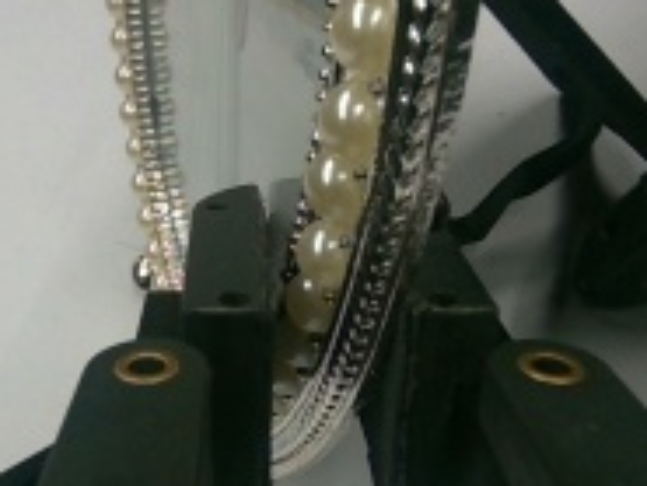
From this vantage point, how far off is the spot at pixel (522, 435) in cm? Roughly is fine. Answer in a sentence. The z-distance from the camera to the spot at pixel (522, 435) is 7 centimeters.
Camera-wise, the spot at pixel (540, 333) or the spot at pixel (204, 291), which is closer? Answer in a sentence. From the camera's viewpoint, the closer of the spot at pixel (540, 333) and the spot at pixel (204, 291) is the spot at pixel (204, 291).
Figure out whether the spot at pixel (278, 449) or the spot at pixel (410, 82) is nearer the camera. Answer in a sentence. Of the spot at pixel (278, 449) and the spot at pixel (410, 82), the one nearer the lens is the spot at pixel (410, 82).
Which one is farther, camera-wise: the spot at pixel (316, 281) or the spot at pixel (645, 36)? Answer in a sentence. Comparing how far the spot at pixel (316, 281) and the spot at pixel (645, 36) are from the camera, the farther is the spot at pixel (645, 36).
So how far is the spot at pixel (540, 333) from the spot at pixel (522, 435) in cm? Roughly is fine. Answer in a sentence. The real-world distance between the spot at pixel (540, 333) and the spot at pixel (522, 435) is approximately 10 centimeters.
